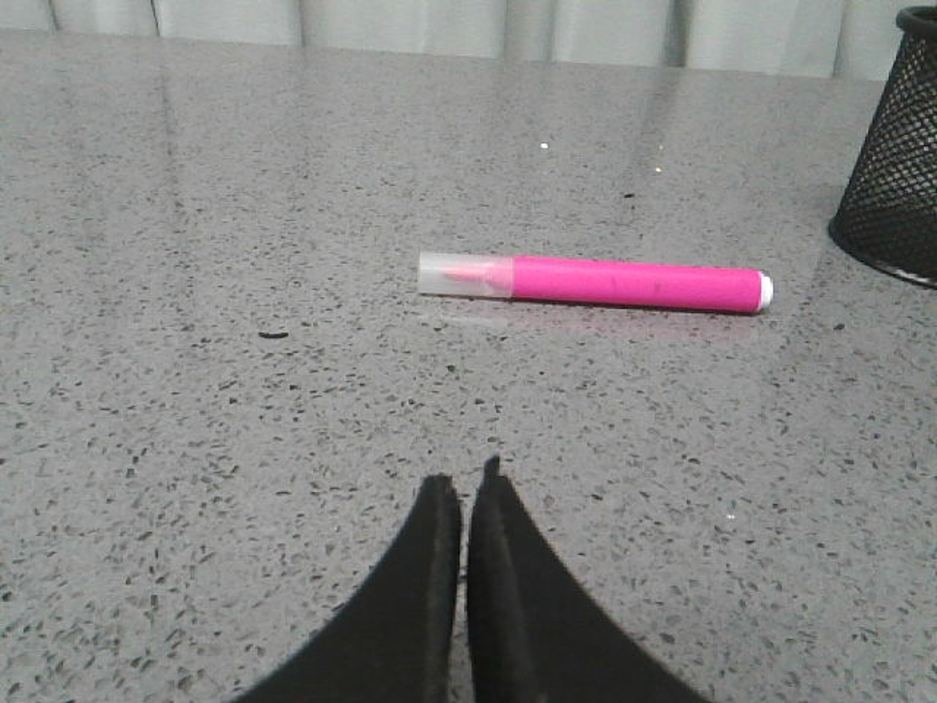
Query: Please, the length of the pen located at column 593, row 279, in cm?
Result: Roughly 13.1 cm at its longest.
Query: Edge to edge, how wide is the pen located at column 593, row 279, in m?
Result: I'd put it at 0.016 m.
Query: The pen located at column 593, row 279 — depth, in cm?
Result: The camera is 26.3 cm from the pen located at column 593, row 279.
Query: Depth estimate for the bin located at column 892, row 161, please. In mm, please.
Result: About 293 mm from the camera.
